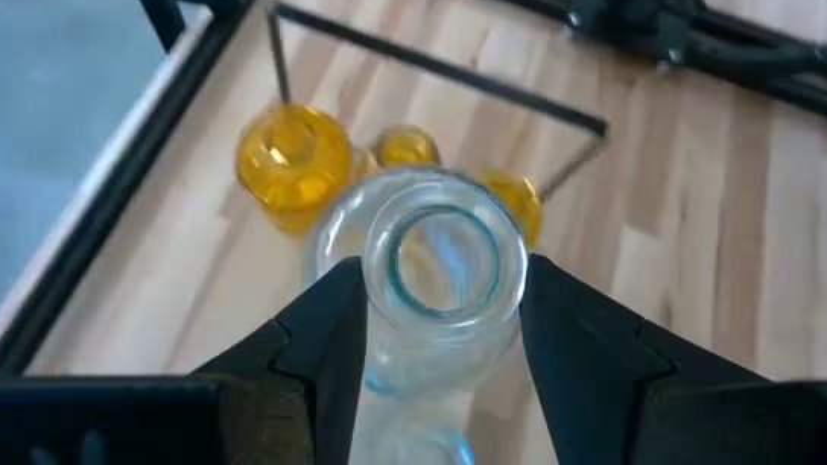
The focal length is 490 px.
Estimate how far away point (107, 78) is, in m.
1.389
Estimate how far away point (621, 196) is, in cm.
45.8
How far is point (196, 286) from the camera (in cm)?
38.5
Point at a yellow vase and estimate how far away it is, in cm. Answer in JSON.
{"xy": [295, 154], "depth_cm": 28.9}
